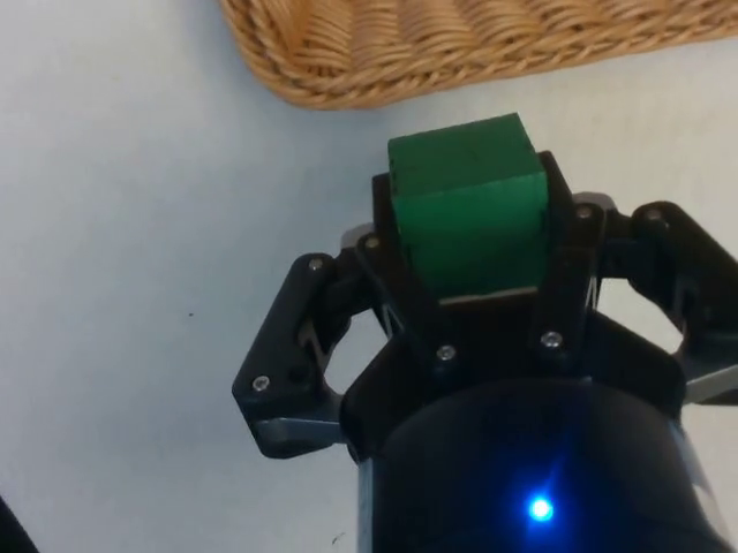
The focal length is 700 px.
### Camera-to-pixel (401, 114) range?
The depth is 344 millimetres.

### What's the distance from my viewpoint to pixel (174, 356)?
The depth is 427 millimetres.

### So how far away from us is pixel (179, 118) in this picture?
343 millimetres from the camera.

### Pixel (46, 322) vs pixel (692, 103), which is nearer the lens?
Pretty sure it's pixel (692, 103).

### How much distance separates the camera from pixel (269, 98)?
Looks like 338 millimetres.

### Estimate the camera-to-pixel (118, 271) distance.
I'd estimate 391 millimetres.

